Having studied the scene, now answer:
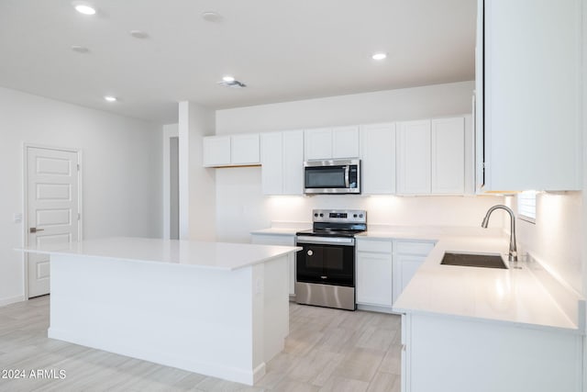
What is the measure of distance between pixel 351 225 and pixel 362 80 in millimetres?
1741

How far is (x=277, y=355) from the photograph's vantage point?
305cm

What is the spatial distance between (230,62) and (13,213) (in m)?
3.32

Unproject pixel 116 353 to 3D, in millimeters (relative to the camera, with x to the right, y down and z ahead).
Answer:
(-1438, 1285, 3107)

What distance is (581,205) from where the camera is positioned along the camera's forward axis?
4.54 feet

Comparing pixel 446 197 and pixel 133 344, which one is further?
pixel 446 197

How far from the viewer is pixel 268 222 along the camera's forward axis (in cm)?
537

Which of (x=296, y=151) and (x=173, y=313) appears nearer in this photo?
(x=173, y=313)

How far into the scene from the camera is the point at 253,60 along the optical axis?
12.0ft

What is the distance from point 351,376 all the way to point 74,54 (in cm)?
363

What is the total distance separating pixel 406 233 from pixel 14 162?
480 centimetres

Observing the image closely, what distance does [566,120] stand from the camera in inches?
51.9

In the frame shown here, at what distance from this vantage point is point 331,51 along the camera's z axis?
3447 millimetres

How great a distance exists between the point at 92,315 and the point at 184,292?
104cm

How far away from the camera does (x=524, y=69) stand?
1354 millimetres

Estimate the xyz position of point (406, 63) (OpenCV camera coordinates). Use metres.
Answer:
(1.11, -1.30, 3.75)

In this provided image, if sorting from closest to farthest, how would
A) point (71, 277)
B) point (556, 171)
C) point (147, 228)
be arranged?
1. point (556, 171)
2. point (71, 277)
3. point (147, 228)

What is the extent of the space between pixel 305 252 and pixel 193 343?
1.94 meters

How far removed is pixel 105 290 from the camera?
126 inches

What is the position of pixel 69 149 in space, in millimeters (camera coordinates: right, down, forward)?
(-3121, -651, 5309)

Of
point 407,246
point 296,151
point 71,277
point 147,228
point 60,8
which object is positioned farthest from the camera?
point 147,228

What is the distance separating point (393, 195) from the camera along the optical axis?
175 inches

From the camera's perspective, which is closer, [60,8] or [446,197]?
[60,8]
